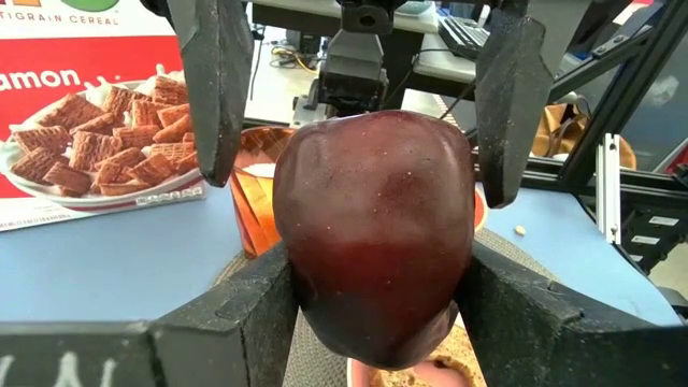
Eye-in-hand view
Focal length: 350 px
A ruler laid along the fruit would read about 2.7 inches.
